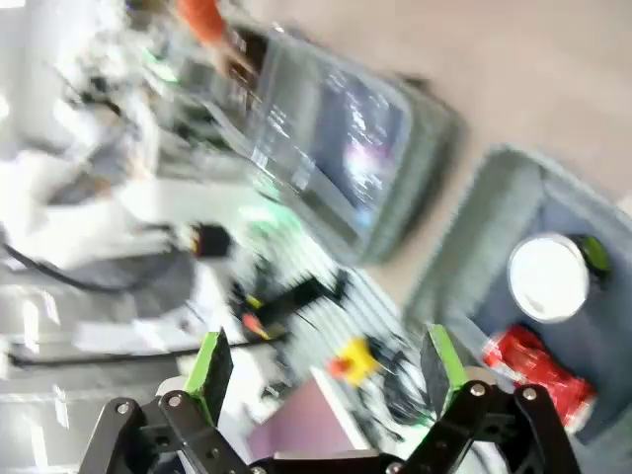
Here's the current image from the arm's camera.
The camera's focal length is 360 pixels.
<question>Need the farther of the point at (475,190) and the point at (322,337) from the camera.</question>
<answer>The point at (322,337)</answer>
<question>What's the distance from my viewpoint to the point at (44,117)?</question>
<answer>Around 3.599 meters</answer>
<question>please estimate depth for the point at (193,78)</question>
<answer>Around 1.940 meters</answer>
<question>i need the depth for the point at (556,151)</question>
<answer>Around 0.287 meters</answer>
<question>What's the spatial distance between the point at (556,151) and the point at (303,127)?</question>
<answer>Around 0.415 meters</answer>
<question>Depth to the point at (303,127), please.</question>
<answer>Around 0.594 meters</answer>
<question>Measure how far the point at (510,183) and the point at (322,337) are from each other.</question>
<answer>Around 0.641 meters</answer>
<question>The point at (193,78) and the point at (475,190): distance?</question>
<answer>Around 2.110 meters</answer>
